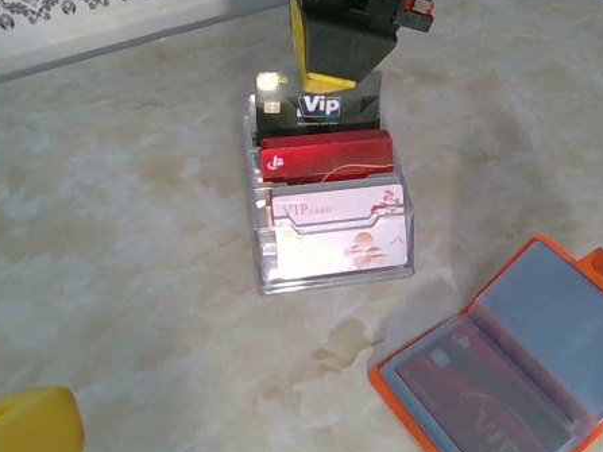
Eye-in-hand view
| the black VIP credit card at (290,111) left-right relation to gripper | left |
| left or right the card holder at (327,234) | left |
